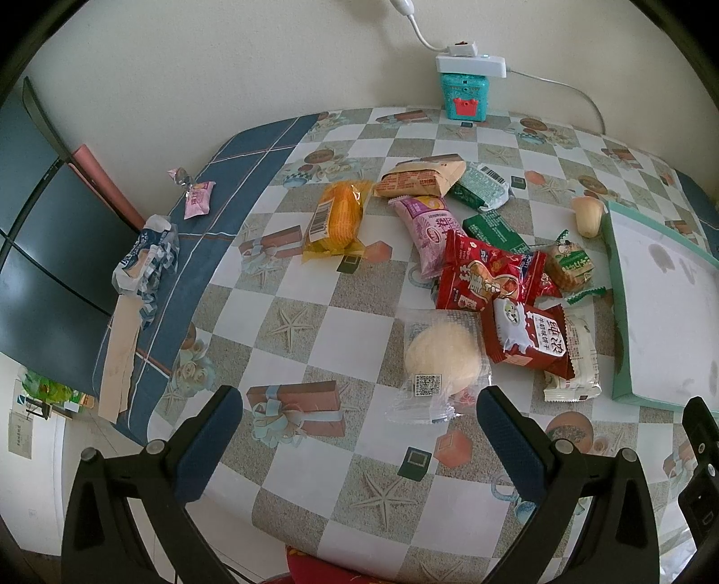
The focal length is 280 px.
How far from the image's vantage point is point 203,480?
0.065 metres

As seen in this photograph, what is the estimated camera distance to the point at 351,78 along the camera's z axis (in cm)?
41.4

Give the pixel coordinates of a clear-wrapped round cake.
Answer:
[438, 354]

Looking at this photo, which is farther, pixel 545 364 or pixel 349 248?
pixel 349 248

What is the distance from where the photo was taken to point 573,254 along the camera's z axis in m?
0.207

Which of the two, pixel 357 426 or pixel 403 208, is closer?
pixel 357 426

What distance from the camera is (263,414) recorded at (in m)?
0.234

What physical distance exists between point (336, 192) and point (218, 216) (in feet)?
0.796

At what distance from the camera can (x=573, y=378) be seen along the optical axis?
0.165 m

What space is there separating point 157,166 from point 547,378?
125.7 centimetres

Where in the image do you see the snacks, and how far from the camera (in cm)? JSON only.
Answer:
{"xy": [476, 269], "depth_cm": 20.1}

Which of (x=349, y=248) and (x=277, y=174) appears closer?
(x=349, y=248)

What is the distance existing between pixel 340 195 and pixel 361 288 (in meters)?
0.105

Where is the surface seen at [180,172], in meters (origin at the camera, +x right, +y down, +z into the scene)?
(-0.318, -0.244, 0.375)

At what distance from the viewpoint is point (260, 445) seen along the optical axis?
220 millimetres

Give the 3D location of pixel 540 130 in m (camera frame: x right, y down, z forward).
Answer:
(0.322, -0.315, 0.331)

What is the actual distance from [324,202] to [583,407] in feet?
1.088

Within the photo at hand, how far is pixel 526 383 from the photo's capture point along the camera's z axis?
193 mm

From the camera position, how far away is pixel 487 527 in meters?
0.145
